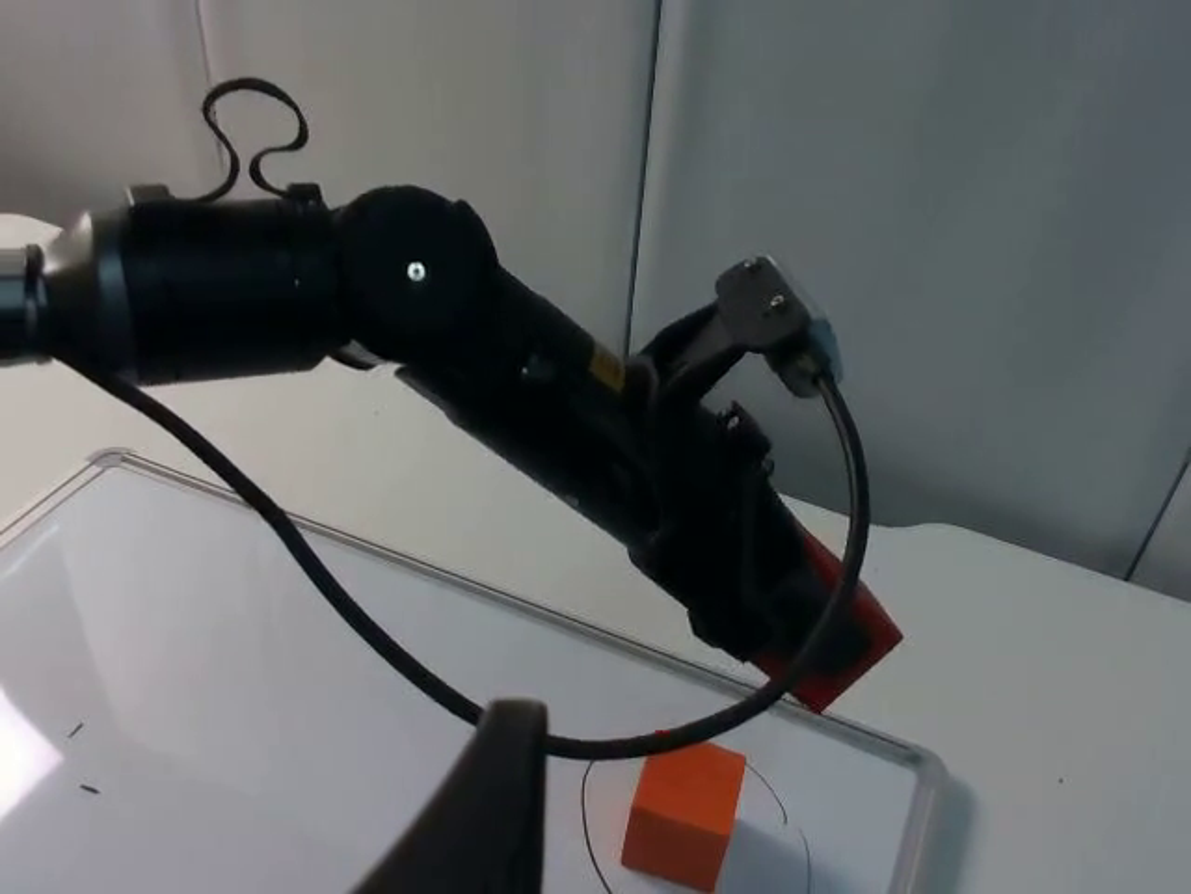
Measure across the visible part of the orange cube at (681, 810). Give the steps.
Real size ≈ 4.6 cm
Edge pixels: (635, 798), (732, 824)
Apparent size = sqrt((732 - 635)^2 + (824 - 798)^2) = 100 px
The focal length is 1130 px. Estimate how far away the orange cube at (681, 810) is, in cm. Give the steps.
Distance = focal length * real size / apparent size = 1130 * 4.6 / 100 = 52.0 cm
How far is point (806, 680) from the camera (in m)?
0.450
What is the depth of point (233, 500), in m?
0.771
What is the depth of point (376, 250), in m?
0.347
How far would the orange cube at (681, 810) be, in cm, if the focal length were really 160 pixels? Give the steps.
Distance = focal length * real size / apparent size = 160 * 4.6 / 100 = 7.4 cm
